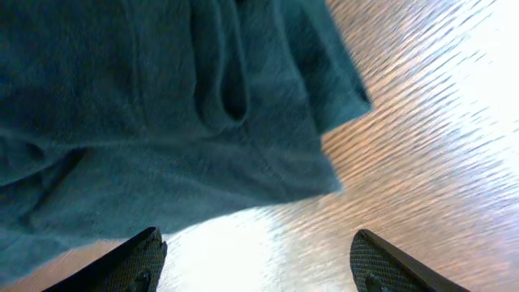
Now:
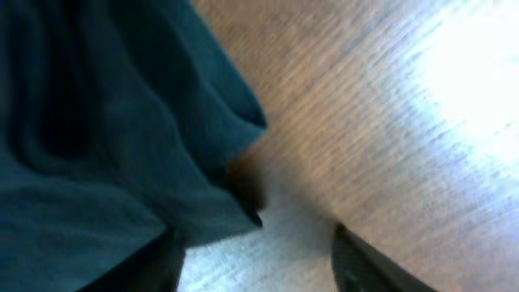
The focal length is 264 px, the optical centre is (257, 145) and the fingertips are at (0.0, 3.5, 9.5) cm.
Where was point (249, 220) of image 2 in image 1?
[333, 183]
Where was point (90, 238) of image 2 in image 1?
[194, 186]
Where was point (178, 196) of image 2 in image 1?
[289, 159]
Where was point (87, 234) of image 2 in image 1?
[194, 184]
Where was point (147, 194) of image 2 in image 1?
[263, 155]
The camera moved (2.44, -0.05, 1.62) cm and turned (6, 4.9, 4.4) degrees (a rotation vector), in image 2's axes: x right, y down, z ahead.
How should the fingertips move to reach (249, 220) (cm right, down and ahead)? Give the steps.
In image 1: (333, 183)
Lens distortion: small
Without the rotation = (333, 183) rotated by (-6, -4.9, -4.4) degrees = (314, 205)
Shift in x = 314 − 249 = 65 px
Pixels from centre = 314 − 257 = 57 px
Depth = (focal length × move right − pixels from centre × move ahead) / shift = (264 × 2.44 − 57 × 1.62) / 65 = (644.16 − 92.34) / 65 = 551.82 / 65 = 8.5 cm
Right of the camera = (x − centre x) × depth / focal length = (249 − 257) × 8.5 / 264 = -0.3 cm
Down from the camera = (y − centre y) × depth / focal length = (220 − 145) × 8.5 / 264 = 2.4 cm
Offset = (right, down, depth) − fingertips = (-0.3, 2.4, 8.5) − (0.0, 3.5, 9.5) = (-0.3, -1.1, -1.0) cm
Between the fingers? maybe
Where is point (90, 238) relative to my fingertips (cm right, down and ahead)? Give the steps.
In image 1: (194, 186)
Lens distortion: small
Without the rotation = (194, 186) rotated by (-6, -4.9, -4.4) degrees = (172, 222)
Shift in x = 172 − 90 = 82 px
Pixels from centre = 172 − 257 = -85 px
Depth = (focal length × move right − pixels from centre × move ahead) / shift = (264 × 2.44 − (-85) × 1.62) / 82 = (644.16 − (-137.7)) / 82 = 781.86 / 82 = 9.5 cm
Right of the camera = (x − centre x) × depth / focal length = (90 − 257) × 9.5 / 264 = -6.0 cm
Down from the camera = (y − centre y) × depth / focal length = (238 − 145) × 9.5 / 264 = 3.3 cm
Offset = (right, down, depth) − fingertips = (-6.0, 3.3, 9.5) − (0.0, 3.5, 9.5) = (-6.0, -0.2, 0.0) cm
Between the fingers? no
